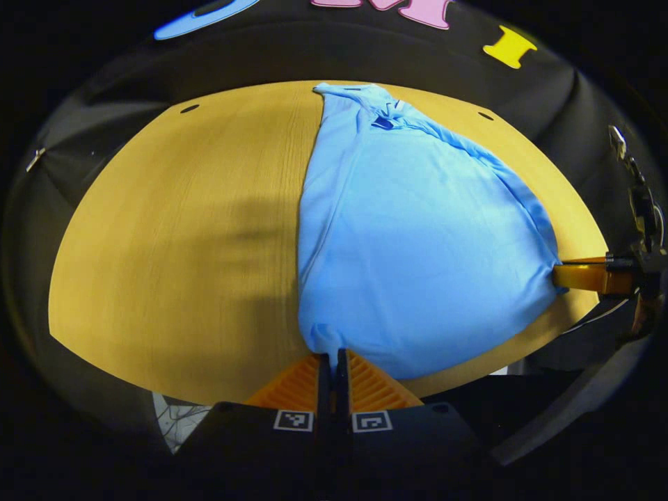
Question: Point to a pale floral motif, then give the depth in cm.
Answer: There isn't a pale floral motif in this view.

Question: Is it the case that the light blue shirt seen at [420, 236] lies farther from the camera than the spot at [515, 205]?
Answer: No

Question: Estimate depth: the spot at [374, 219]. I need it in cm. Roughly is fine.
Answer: 20 centimetres

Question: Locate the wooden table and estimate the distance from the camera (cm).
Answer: [169, 236], 18 centimetres

